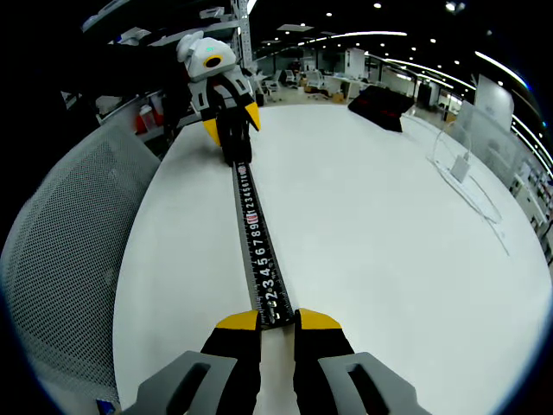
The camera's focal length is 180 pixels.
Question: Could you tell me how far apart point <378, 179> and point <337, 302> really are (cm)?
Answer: It's about 19.6 cm.

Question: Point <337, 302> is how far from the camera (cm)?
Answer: 13.2 cm.

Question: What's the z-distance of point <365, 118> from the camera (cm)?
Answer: That's 45.4 cm.

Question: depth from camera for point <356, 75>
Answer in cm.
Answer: Looks like 335.1 cm.

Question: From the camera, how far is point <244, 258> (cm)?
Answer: 16.1 cm from the camera.

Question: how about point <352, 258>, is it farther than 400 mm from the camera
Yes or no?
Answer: No

